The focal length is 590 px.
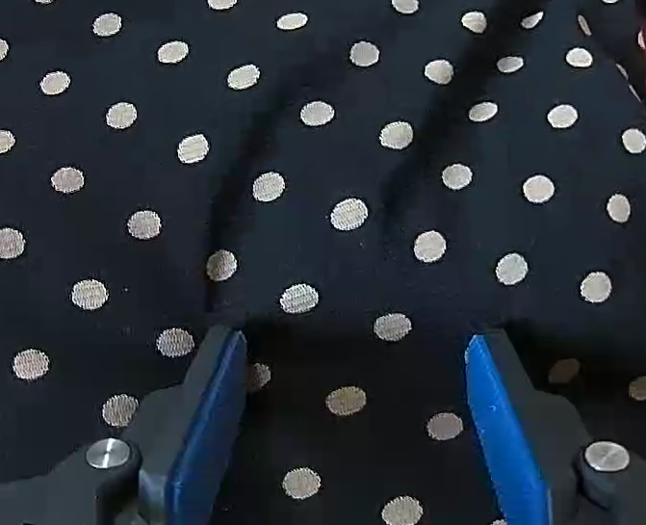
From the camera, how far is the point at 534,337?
13.1 cm

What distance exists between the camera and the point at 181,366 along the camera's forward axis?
0.400ft

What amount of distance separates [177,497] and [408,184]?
92 mm

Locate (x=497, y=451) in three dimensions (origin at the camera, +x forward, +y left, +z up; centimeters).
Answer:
(9.7, -3.0, -3.4)

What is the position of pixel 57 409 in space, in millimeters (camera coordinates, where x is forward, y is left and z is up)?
(112, 55, -32)

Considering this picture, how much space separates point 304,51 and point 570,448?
0.117 m

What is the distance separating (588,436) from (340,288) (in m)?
0.065

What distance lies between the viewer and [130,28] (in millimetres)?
143

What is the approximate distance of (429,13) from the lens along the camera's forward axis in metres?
0.160

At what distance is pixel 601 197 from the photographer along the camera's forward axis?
5.49 inches

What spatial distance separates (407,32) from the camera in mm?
157

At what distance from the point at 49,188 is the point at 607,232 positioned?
135mm

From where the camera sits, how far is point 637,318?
5.06 inches

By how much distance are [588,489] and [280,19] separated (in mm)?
135

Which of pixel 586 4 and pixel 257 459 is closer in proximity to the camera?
pixel 257 459

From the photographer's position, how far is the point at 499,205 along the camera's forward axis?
140 millimetres

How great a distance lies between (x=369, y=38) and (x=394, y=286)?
0.232ft

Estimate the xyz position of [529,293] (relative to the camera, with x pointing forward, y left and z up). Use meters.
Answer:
(0.132, -0.048, -0.008)

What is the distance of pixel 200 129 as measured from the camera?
13.7 cm
